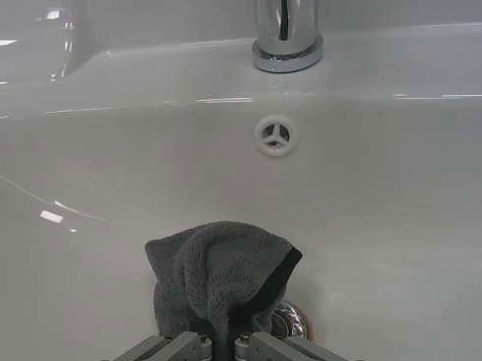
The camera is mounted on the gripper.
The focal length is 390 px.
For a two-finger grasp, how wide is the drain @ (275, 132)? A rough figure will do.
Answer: 27 mm
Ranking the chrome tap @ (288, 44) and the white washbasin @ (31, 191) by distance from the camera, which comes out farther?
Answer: the white washbasin
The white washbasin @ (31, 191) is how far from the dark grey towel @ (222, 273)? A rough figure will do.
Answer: 204 mm
